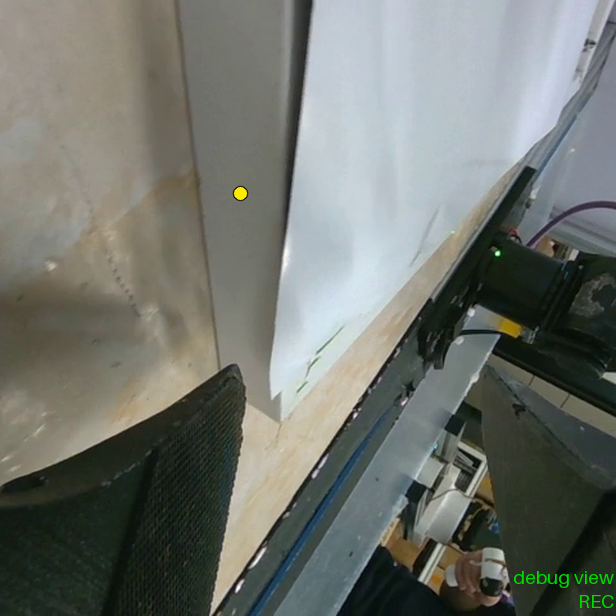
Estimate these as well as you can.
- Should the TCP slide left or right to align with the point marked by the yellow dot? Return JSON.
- {"result": "left"}
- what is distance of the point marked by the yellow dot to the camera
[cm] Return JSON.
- {"result_cm": 12.3}
